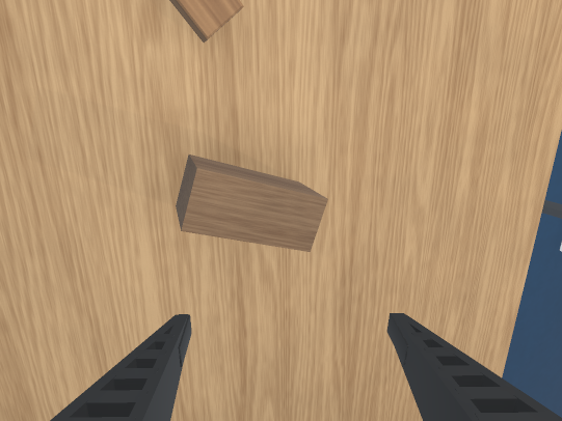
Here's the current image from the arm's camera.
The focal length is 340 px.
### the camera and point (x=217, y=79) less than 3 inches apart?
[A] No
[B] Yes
[A] No

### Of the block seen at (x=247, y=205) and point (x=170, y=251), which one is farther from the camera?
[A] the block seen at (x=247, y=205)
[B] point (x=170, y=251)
[B] point (x=170, y=251)

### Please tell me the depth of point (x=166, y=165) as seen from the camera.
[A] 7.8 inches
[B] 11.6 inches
[A] 7.8 inches

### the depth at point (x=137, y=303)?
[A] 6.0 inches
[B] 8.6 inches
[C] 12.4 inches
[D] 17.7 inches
[B] 8.6 inches

